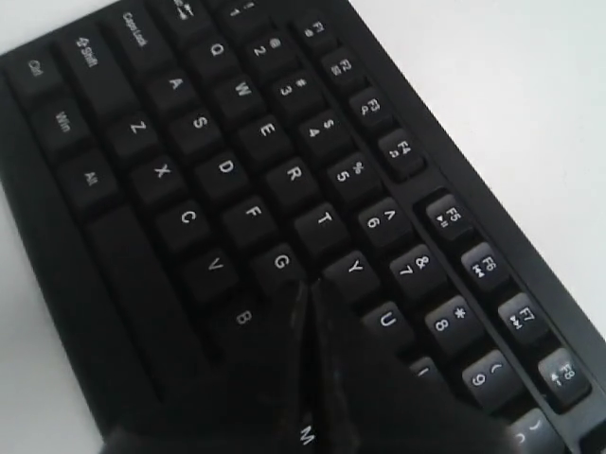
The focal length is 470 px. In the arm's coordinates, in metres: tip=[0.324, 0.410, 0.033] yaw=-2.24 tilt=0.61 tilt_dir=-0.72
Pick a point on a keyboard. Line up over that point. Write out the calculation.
Keyboard: at (219, 161)
Where the gripper would land: (303, 337)
Error right in the picture ≈ -0.029 m
Error up in the picture ≈ 0.057 m
Picture right, in the arm's axes = (cos(yaw), sin(yaw)) = (cos(-2.24), sin(-2.24)) = (-0.620, -0.784)
Picture up, in the arm's axes = (-sin(yaw), cos(yaw)) = (0.784, -0.620)
Move = error right × picture right + error up × picture up = -0.029 × (-0.620, -0.784) + 0.057 × (0.784, -0.620) = (0.063, -0.013) m
Goal = tip + move = (0.324, 0.410) + (0.063, -0.013) = (0.387, 0.397) m
Length of the move = √(0.063² + (-0.013)²) = 0.064 m
Lined up before moving (within 0.02 m)? 0.064 ≥ 0.02, so no
